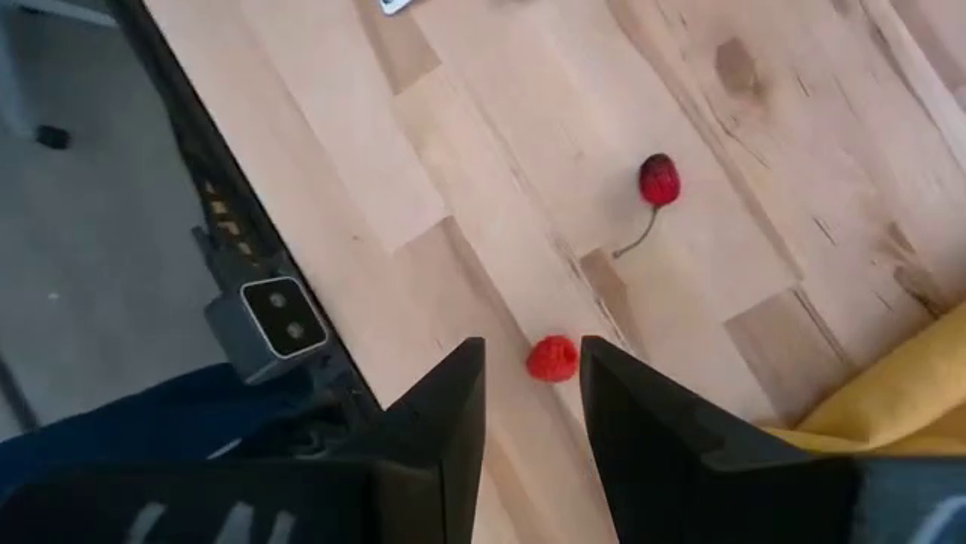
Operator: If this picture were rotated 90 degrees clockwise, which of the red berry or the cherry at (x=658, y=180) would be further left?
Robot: the red berry
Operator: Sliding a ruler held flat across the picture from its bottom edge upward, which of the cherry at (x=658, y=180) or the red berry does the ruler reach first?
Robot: the red berry
